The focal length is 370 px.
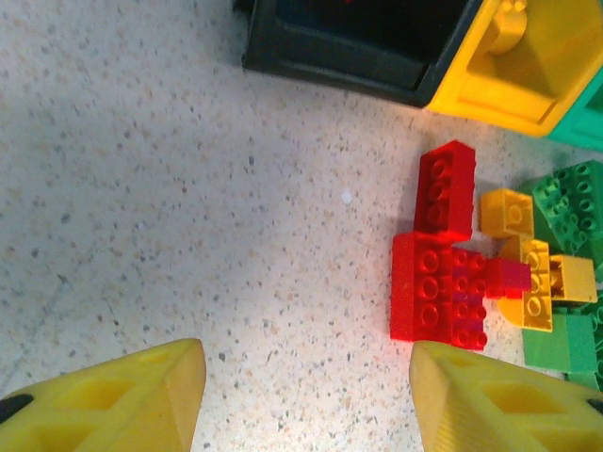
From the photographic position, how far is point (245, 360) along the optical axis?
0.609 ft

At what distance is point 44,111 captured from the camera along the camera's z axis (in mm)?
168

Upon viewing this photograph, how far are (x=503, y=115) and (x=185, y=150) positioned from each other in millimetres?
217

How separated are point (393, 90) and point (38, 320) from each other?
0.707ft

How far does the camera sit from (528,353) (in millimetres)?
269

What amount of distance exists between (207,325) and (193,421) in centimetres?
9.6

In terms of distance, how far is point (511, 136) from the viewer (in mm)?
313

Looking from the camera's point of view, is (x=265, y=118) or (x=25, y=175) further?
(x=265, y=118)

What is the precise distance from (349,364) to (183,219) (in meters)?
0.122

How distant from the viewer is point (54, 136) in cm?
16.8

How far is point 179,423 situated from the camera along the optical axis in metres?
0.077

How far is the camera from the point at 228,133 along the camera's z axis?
20.4cm

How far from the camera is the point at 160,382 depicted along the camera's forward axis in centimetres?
6.8

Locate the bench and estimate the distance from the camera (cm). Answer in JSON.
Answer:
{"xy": [188, 188], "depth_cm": 18.9}

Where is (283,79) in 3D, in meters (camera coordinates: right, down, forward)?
(-0.011, -0.090, 0.226)

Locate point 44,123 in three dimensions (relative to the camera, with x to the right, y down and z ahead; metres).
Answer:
(-0.118, -0.047, 0.167)

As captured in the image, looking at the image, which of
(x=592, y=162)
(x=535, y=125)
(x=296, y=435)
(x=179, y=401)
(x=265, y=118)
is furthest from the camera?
(x=592, y=162)
